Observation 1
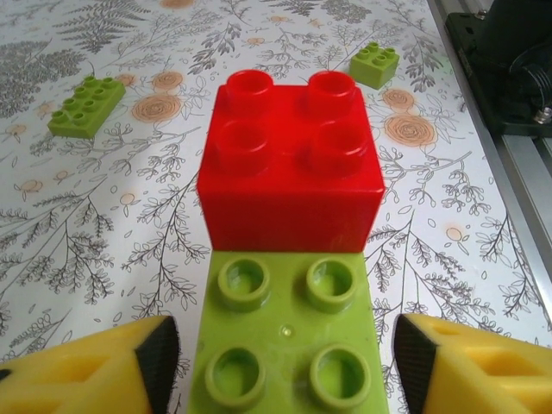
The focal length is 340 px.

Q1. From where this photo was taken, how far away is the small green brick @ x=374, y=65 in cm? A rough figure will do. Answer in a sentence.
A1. The range from the camera to the small green brick @ x=374, y=65 is 28 centimeters.

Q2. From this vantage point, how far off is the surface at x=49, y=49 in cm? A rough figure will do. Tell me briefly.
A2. The depth of the surface at x=49, y=49 is 33 centimeters.

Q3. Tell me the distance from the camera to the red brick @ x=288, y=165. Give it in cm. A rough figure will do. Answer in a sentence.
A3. In this image, the depth of the red brick @ x=288, y=165 is roughly 6 centimeters.

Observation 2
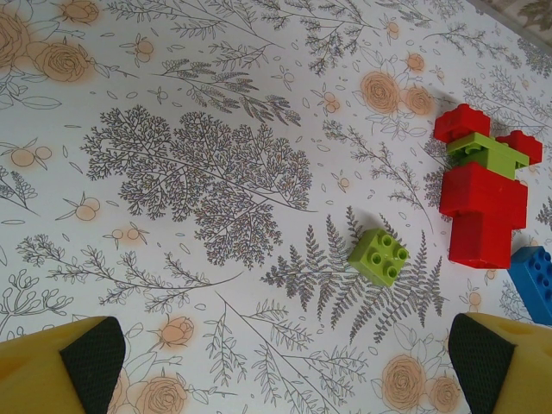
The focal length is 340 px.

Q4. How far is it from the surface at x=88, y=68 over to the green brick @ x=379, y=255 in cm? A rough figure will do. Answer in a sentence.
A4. In the real scene, the surface at x=88, y=68 and the green brick @ x=379, y=255 are separated by 24 centimeters, point to point.

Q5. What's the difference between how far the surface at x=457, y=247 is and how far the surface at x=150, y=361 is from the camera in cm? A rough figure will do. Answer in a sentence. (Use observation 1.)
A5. The distance from the camera to the surface at x=457, y=247 exceeds that to the surface at x=150, y=361 by 12 centimeters.

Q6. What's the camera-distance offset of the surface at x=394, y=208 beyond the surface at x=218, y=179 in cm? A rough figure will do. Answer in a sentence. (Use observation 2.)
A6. From the camera, the surface at x=394, y=208 is more distant than the surface at x=218, y=179 by 4 centimeters.

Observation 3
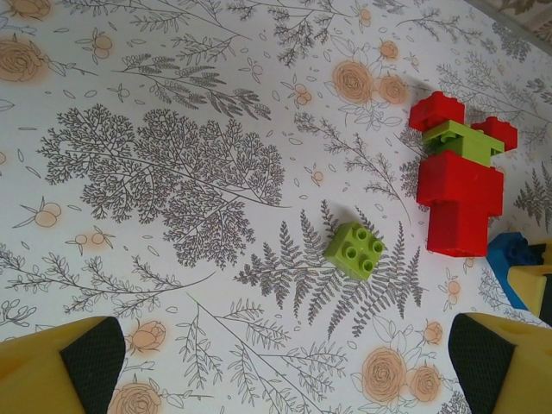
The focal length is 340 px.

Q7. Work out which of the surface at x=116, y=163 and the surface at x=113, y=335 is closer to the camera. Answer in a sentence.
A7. Between the surface at x=116, y=163 and the surface at x=113, y=335, the one more in the foreground is the surface at x=113, y=335.

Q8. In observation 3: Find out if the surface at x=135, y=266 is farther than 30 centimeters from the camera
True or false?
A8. false

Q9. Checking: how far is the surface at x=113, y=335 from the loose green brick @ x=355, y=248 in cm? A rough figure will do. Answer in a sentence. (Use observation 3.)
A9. From the surface at x=113, y=335 to the loose green brick @ x=355, y=248 it is 18 centimeters.

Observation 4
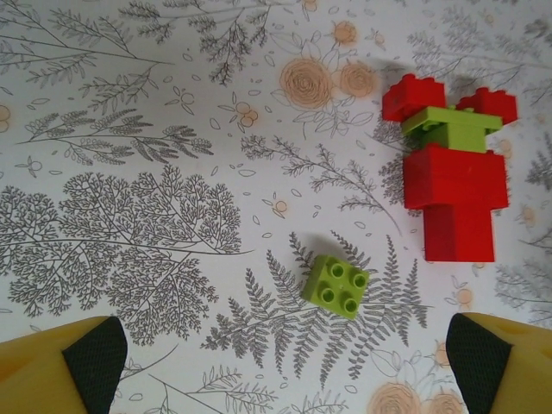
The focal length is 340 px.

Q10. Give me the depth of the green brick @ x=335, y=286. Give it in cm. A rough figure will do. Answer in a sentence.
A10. From where the picture was taken, the green brick @ x=335, y=286 is about 21 centimeters away.

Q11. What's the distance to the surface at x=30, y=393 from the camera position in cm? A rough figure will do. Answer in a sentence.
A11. The estimated depth of the surface at x=30, y=393 from the camera is 6 centimeters.

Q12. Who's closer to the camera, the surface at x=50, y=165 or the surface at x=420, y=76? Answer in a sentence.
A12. Of the two, the surface at x=50, y=165 and the surface at x=420, y=76, the one nearest the camera is the surface at x=50, y=165.

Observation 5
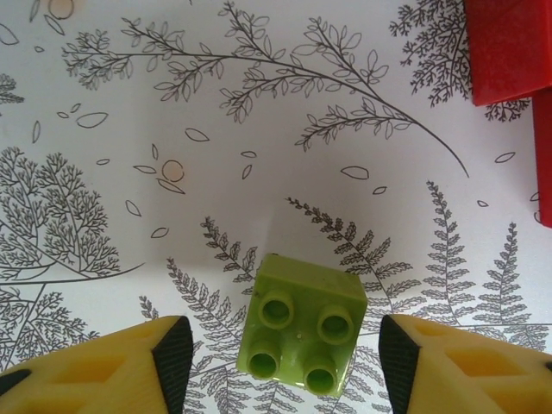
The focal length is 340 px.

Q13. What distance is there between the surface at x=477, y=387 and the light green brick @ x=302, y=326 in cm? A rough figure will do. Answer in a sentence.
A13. As the crow flies, the surface at x=477, y=387 to the light green brick @ x=302, y=326 is 5 centimeters.

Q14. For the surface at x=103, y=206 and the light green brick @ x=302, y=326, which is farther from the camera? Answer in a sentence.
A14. Looking at the surface at x=103, y=206 and the light green brick @ x=302, y=326, the one further back is the surface at x=103, y=206.

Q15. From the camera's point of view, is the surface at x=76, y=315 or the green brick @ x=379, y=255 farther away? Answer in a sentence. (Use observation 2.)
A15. Depth comparison of the green brick @ x=379, y=255 and the surface at x=76, y=315: the farther is the green brick @ x=379, y=255.

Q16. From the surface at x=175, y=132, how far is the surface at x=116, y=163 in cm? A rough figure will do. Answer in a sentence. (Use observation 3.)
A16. The real-world distance between the surface at x=175, y=132 and the surface at x=116, y=163 is approximately 4 centimeters.

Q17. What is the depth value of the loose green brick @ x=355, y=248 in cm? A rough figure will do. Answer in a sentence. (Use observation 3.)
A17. The camera sees the loose green brick @ x=355, y=248 at a depth of 24 centimeters.

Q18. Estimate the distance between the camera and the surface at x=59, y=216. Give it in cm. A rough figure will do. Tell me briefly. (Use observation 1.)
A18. The surface at x=59, y=216 is at a depth of 20 centimeters.

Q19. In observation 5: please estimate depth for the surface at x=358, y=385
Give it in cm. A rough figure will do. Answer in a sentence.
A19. The surface at x=358, y=385 appears at a camera distance of 12 centimeters.

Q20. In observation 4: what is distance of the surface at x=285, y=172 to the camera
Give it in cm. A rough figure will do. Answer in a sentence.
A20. Looking through the camera, the surface at x=285, y=172 is about 23 centimeters away.

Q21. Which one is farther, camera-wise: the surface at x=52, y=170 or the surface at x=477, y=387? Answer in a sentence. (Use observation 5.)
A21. Of the surface at x=52, y=170 and the surface at x=477, y=387, the more distant from the viewpoint is the surface at x=52, y=170.

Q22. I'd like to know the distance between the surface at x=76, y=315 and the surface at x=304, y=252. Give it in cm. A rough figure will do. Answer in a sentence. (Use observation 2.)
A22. distance from the surface at x=76, y=315 to the surface at x=304, y=252 is roughly 15 centimeters

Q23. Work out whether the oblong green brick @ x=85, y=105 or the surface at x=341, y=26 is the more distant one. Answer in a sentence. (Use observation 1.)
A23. Between the surface at x=341, y=26 and the oblong green brick @ x=85, y=105, the one that lies farther from the camera is the surface at x=341, y=26.

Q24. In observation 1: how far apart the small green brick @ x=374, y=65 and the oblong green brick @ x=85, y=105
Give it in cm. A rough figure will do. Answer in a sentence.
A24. The straight-line distance between the small green brick @ x=374, y=65 and the oblong green brick @ x=85, y=105 is 24 centimeters.

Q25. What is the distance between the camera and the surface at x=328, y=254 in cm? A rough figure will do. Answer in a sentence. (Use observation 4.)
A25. The surface at x=328, y=254 lies at roughly 23 centimeters from the camera.

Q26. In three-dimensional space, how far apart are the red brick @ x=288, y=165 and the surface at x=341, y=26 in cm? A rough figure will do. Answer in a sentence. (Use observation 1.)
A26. Measured point to point, the red brick @ x=288, y=165 and the surface at x=341, y=26 are 37 centimeters apart.

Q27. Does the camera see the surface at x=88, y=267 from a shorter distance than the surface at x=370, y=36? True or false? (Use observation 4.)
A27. true

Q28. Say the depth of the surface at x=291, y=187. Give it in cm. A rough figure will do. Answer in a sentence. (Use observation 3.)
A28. From where the picture was taken, the surface at x=291, y=187 is about 25 centimeters away.

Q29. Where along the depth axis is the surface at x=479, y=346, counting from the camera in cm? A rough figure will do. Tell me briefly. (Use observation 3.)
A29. The surface at x=479, y=346 sits 8 centimeters from the camera.

